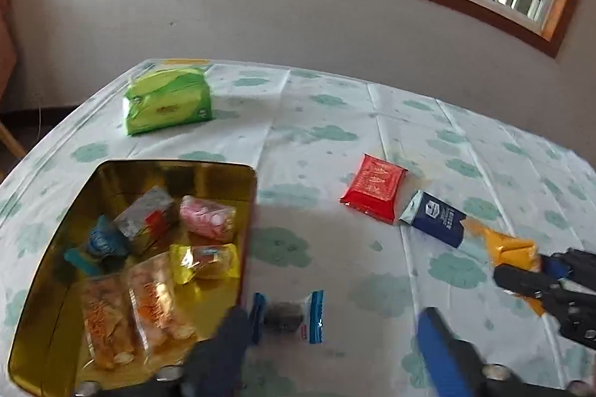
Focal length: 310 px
If I nudge the blue soda cracker packet located at (437, 217) away from the green tissue pack, which way does it travel in the photo, left or right?
Answer:
right
Suppose the blue soda cracker packet located at (437, 217) is pushed on its right side, camera view. Does it slide toward the green tissue pack?
Answer:
yes
In a coordinate system for this image where y increases upward, would the blue soda cracker packet located at (437, 217) get a higher y value than the blue-ended dark snack?
Answer:
yes
If the screen darkens row by row starting at the top, which of the red packet located at (374, 187) or the blue-ended dark snack goes dark first?
Answer:
the red packet
